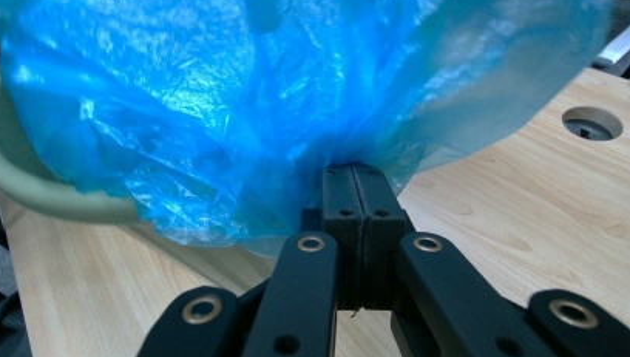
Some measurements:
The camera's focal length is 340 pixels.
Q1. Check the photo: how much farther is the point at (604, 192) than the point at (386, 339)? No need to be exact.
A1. The point at (604, 192) sits 42 mm further back.

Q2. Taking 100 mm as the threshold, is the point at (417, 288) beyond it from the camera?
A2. no

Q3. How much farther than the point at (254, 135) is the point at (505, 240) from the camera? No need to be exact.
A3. Around 172 mm, I think.

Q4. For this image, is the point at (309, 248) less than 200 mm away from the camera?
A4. yes

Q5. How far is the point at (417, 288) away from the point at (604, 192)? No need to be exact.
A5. It's about 318 mm.

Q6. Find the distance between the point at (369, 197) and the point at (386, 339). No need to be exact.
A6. roughly 195 mm

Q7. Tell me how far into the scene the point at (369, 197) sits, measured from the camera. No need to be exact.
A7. About 87 mm.

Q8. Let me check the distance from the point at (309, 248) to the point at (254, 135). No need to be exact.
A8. Estimated: 44 mm.

